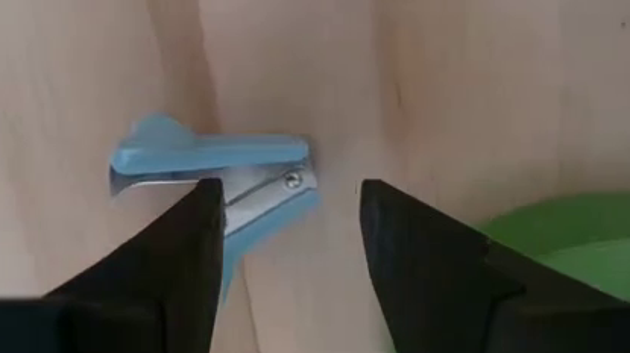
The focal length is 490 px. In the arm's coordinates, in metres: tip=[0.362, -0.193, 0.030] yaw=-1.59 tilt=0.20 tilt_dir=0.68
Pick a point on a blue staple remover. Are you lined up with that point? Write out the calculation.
Blue staple remover: at (214, 164)
Spot straight below the gripper: (301, 168)
Gap right in the picture ≈ -0.022 m
Gap up in the picture ≈ 0.004 m
Picture right, in the arm's axes = (cos(yaw), sin(yaw)) = (cos(-1.59), sin(-1.59)) = (-0.019, -1.000)
Picture up, in the arm's axes = (-sin(yaw), cos(yaw)) = (1.000, -0.019)
Move = gap right × picture right + gap up × picture up = -0.022 × (-0.019, -1.000) + 0.004 × (1.000, -0.019) = (0.004, 0.022) m
Goal = tip + move = (0.362, -0.193) + (0.004, 0.022) = (0.366, -0.171) m
Distance to move = √(0.004² + 0.022²) = 0.022 m
Lined up (within 0.02 m)? 0.022 ≥ 0.02, so no
